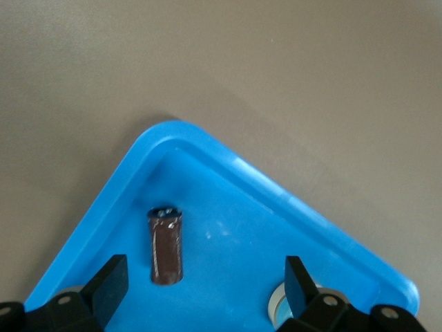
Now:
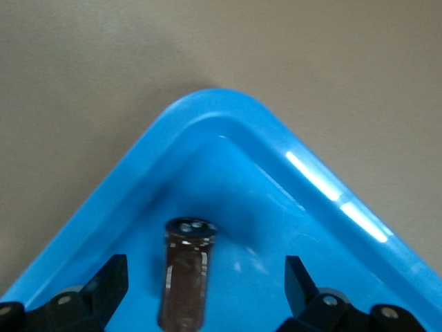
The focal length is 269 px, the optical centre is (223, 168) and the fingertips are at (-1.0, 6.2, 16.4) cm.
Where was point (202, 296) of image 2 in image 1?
[179, 257]
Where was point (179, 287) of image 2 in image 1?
[162, 253]
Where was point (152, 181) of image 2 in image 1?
[134, 186]
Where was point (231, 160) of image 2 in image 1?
[186, 163]
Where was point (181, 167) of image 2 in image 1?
[153, 172]
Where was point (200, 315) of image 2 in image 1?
[179, 270]
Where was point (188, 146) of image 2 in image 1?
[156, 158]
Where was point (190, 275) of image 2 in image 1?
[168, 244]
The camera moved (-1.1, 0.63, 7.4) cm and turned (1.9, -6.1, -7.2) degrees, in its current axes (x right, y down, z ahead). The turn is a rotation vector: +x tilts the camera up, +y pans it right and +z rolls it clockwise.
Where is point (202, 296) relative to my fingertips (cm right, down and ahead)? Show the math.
Same point in image 1: (179, 257)
Lens distortion: small
With the camera's turn undone = (179, 257) rotated by (-1.9, 6.1, 7.2) degrees = (196, 261)
Disparity in y = 261 − 296 = -35 px
Pixels from centre = 261 − 168 = 93 px
Depth = (focal length × move down − pixels from centre × move ahead) ÷ disparity = (269 × 0.63 − 93 × 7.4) ÷ (-35) = (169.47 − 688.2) ÷ (-35) = -518.73 ÷ (-35) = 14.8 cm
Right of the camera = (x − centre x) × depth ÷ focal length = (202 − 223) × 14.8 ÷ 269 = -1.2 cm
Down from the camera = (y − centre y) × depth ÷ focal length = (296 − 168) × 14.8 ÷ 269 = 7.0 cm
Offset = (right, down, depth) − fingertips = (-1.2, 7.0, 14.8) − (-1.0, 6.2, 16.4) = (-0.2, 0.8, -1.6) cm
Between the fingers? yes
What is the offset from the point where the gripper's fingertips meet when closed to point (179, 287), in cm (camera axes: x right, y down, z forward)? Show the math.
Same point in image 1: (162, 253)
Lens distortion: small
With the camera's turn undone = (162, 253) rotated by (-1.9, 6.1, 7.2) degrees = (180, 255)
Disparity in y = 255 − 287 = -32 px
Pixels from centre = 255 − 168 = 87 px
Depth = (focal length × move down − pixels from centre × move ahead) ÷ disparity = (269 × 0.63 − 87 × 7.4) ÷ (-32) = (169.47 − 643.8) ÷ (-32) = -474.33 ÷ (-32) = 14.8 cm
Right of the camera = (x − centre x) × depth ÷ focal length = (179 − 223) × 14.8 ÷ 269 = -2.4 cm
Down from the camera = (y − centre y) × depth ÷ focal length = (287 − 168) × 14.8 ÷ 269 = 6.5 cm
Offset = (right, down, depth) − fingertips = (-2.4, 6.5, 14.8) − (-1.0, 6.2, 16.4) = (-1.4, 0.3, -1.6) cm
Between the fingers? yes
